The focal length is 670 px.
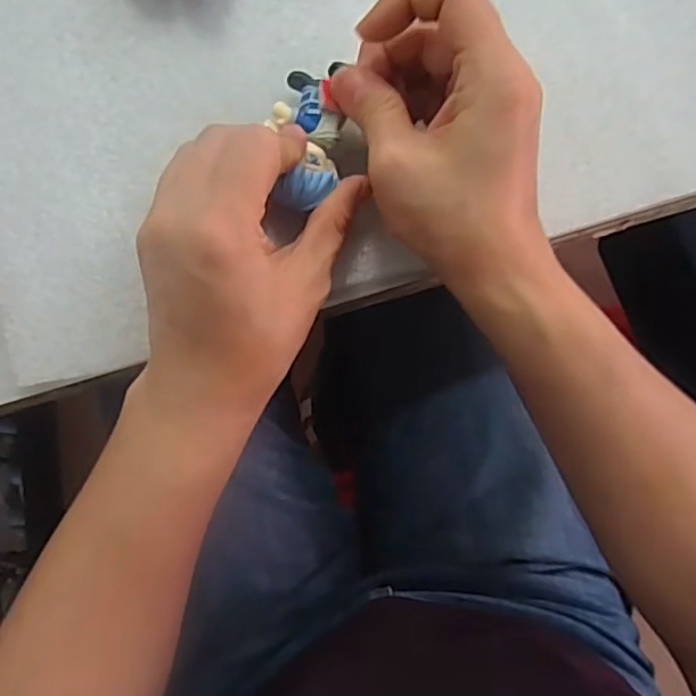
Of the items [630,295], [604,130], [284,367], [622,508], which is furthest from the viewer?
[630,295]

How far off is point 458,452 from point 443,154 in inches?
10.40

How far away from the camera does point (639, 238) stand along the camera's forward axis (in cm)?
52.8

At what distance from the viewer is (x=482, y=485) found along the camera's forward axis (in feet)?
1.49

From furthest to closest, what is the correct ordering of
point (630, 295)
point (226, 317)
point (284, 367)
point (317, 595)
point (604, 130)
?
point (630, 295), point (317, 595), point (604, 130), point (284, 367), point (226, 317)

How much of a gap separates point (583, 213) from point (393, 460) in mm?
243

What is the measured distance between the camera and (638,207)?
0.31m

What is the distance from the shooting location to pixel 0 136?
0.27m

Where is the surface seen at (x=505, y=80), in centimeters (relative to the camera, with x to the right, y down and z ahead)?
(5.3, -9.2, 23.0)

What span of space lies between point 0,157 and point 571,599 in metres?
0.42

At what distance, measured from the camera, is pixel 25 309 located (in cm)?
26.6

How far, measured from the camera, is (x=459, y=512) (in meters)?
0.46

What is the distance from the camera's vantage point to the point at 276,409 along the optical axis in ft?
1.58

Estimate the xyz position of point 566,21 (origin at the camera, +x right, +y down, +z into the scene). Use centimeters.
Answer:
(10.2, -15.4, 31.7)

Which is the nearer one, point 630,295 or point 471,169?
point 471,169

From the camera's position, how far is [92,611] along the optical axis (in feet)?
0.81

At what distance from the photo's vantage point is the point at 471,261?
0.799ft

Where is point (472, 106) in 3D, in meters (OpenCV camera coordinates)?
(0.042, -0.084, 0.233)

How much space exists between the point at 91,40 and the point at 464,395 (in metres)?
0.30

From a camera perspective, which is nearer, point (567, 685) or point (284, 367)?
point (284, 367)

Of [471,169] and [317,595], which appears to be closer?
[471,169]

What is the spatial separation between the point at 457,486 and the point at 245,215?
29.5cm

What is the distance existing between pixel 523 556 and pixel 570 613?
0.157 ft
